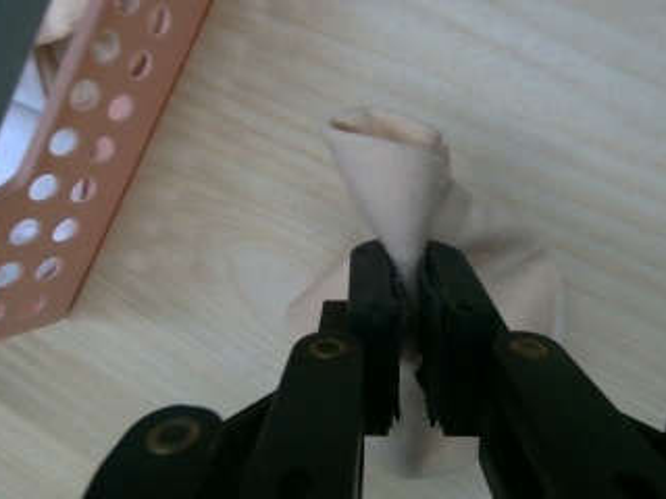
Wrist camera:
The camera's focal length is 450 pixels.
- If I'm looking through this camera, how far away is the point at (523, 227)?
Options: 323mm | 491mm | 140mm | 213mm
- 140mm
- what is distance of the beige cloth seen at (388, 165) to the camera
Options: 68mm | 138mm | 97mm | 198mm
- 97mm
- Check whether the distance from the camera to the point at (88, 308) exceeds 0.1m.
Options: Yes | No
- Yes
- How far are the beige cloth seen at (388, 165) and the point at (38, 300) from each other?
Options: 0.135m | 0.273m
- 0.135m
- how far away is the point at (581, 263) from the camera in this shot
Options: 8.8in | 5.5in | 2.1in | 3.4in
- 5.5in
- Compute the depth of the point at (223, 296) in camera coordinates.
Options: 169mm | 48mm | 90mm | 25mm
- 169mm
